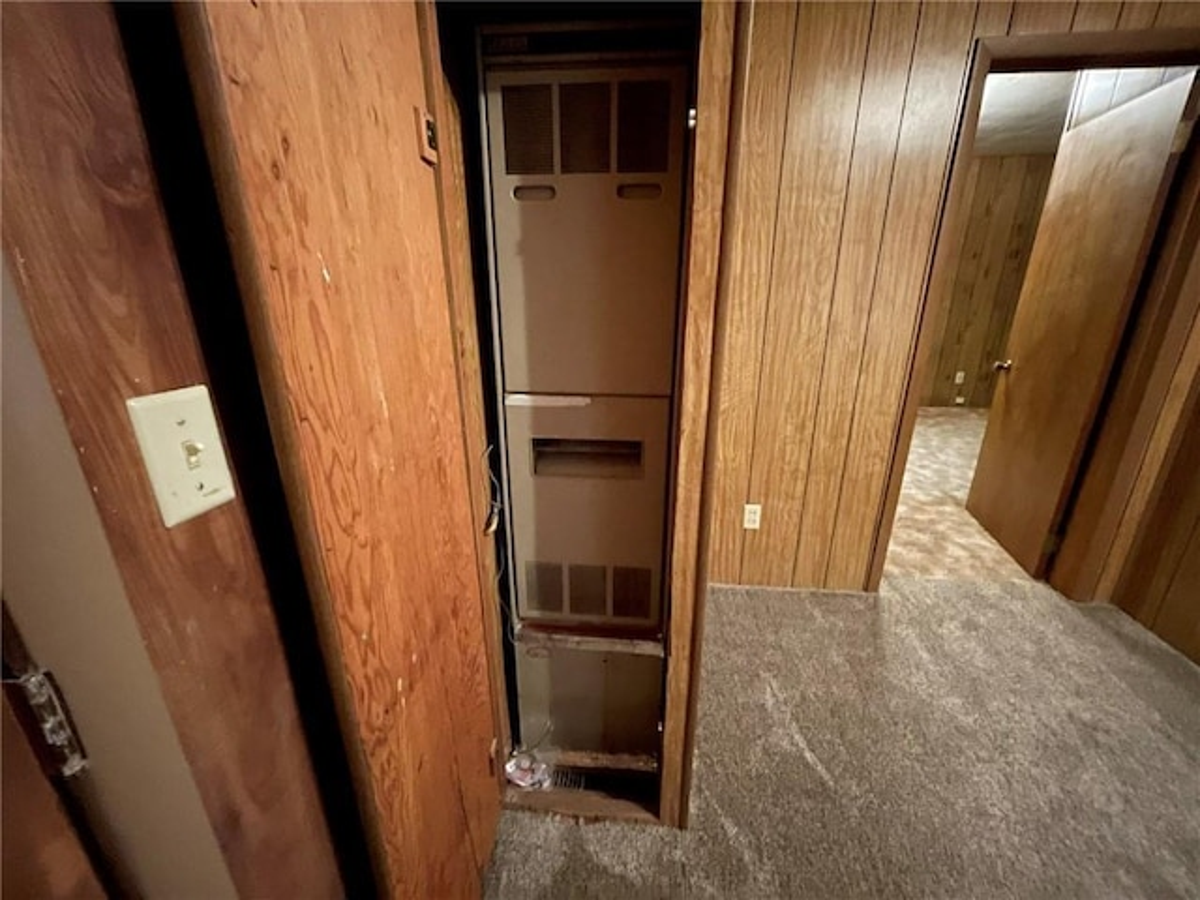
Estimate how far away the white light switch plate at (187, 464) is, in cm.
43.9
